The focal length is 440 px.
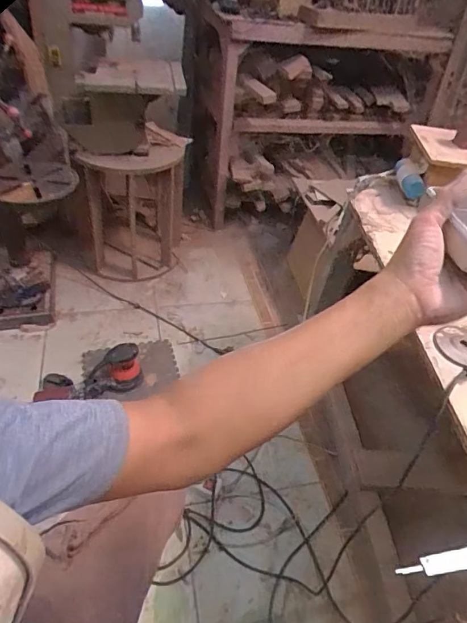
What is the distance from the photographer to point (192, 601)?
1.029 meters

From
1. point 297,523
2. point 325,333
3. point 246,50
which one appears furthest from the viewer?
point 246,50

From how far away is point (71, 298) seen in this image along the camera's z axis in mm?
1674

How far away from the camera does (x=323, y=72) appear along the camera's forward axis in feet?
6.006

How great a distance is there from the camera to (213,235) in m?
2.088

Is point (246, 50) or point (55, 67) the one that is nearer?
point (55, 67)

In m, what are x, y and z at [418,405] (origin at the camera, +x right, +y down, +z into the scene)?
(0.623, 0.314, 1.488)

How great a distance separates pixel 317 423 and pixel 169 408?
3.378ft

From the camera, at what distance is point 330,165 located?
2201 millimetres

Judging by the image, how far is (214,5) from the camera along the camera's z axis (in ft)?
5.614

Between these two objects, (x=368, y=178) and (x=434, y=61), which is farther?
(x=434, y=61)

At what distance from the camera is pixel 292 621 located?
1009mm

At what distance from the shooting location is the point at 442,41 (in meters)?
1.737

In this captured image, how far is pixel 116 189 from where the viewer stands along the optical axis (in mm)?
2110

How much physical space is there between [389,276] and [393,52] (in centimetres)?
172.2

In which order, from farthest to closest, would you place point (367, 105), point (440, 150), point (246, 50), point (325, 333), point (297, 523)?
point (367, 105)
point (246, 50)
point (297, 523)
point (440, 150)
point (325, 333)

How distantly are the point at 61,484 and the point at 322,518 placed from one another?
105.7cm

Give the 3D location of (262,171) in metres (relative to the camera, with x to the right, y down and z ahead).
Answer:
(0.132, -0.633, 2.000)

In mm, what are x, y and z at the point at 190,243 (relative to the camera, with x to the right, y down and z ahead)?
(-194, -307, 2004)

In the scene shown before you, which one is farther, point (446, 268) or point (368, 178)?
point (368, 178)

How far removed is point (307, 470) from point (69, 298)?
105.4 centimetres

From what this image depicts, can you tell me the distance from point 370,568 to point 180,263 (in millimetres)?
1297

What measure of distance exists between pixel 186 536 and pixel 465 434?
789 millimetres
